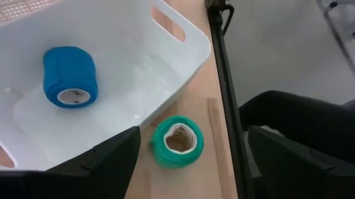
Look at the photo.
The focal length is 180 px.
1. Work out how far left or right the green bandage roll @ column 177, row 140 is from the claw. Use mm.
left 12 millimeters
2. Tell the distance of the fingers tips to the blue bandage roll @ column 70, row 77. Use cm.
approximately 14.3 centimeters
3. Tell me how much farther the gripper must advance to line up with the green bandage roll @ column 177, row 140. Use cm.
approximately 9.3 centimeters
